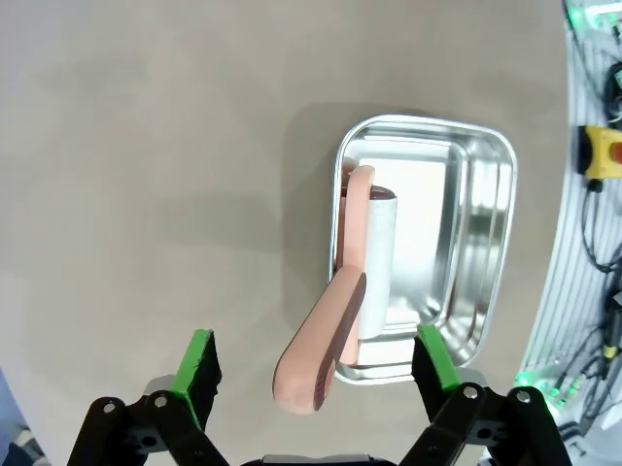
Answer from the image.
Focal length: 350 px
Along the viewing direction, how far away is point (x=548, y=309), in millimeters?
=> 502 mm
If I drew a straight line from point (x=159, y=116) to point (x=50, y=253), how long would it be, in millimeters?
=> 149 mm
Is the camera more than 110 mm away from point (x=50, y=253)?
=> yes
